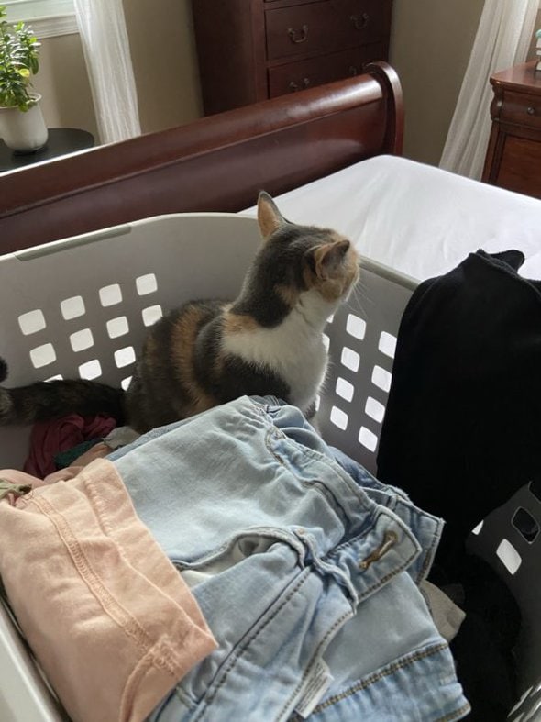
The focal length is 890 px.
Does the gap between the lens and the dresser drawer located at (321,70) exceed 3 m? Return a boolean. true
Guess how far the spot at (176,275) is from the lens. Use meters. ~2.5 m
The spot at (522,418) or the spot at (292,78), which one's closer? the spot at (522,418)
